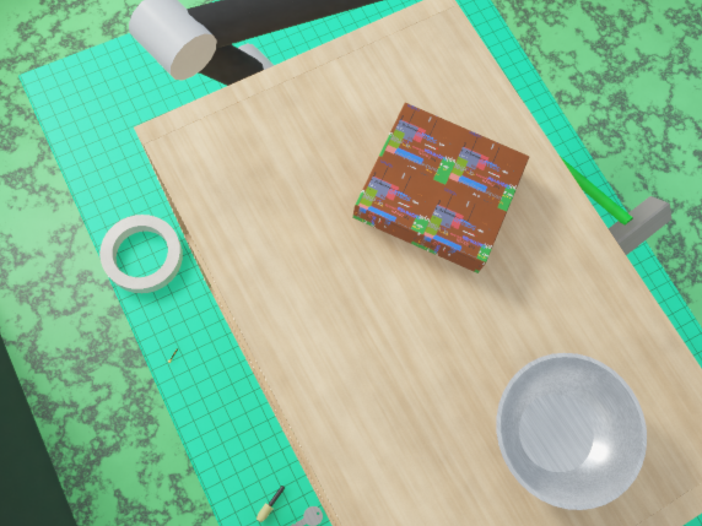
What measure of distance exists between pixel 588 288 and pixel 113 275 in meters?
0.676

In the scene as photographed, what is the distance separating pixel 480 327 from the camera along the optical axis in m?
0.591

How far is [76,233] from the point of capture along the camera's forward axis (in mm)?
1769

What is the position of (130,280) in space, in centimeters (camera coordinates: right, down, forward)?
(-30.1, 2.3, 104.2)

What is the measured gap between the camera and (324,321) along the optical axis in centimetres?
58.5

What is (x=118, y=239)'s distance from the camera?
3.494ft

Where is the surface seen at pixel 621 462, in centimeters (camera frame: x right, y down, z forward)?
(19.6, 14.5, 54.4)

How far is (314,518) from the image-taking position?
0.984 m

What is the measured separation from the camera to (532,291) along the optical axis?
0.603 metres

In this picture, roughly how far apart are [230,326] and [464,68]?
52.9 centimetres

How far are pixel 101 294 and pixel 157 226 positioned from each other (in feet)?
2.419

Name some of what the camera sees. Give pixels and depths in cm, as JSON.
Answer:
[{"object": "key", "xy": [307, 519], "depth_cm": 98.3}, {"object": "box", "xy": [441, 188], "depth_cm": 59.2}]

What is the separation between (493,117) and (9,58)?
1.623 metres

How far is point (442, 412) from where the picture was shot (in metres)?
0.570

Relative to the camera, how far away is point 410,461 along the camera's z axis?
21.99 inches
